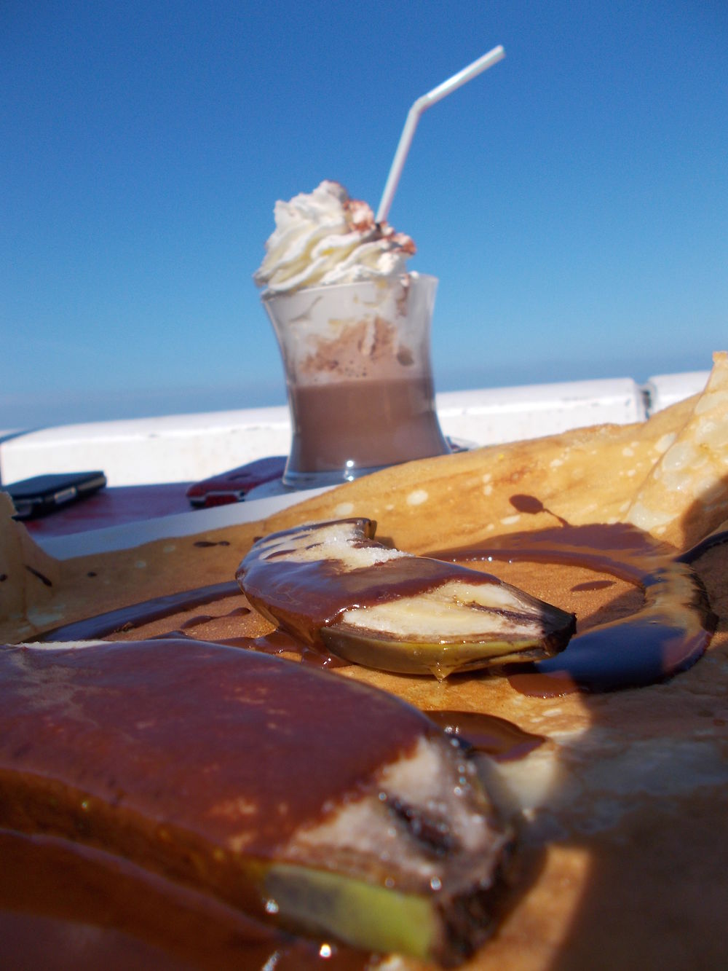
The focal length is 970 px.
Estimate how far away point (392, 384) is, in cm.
48.8
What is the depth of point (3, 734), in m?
0.207
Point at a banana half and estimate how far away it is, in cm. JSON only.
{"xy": [394, 603], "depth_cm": 24.2}
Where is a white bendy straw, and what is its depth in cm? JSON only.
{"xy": [416, 117], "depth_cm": 48.6}
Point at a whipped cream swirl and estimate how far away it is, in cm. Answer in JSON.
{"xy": [329, 242], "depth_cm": 47.5}
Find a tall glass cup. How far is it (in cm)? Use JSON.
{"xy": [357, 376], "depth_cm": 48.4}
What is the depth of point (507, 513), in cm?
33.5
